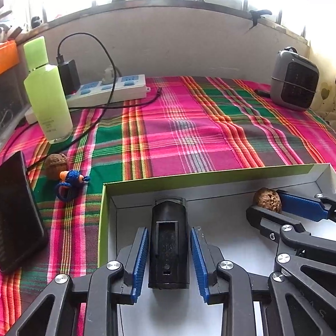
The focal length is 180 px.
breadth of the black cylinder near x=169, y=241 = 2.5 centimetres
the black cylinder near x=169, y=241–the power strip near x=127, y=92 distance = 26.2 centimetres
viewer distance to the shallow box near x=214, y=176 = 13.1 centimetres
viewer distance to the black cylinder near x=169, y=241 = 10.7 centimetres
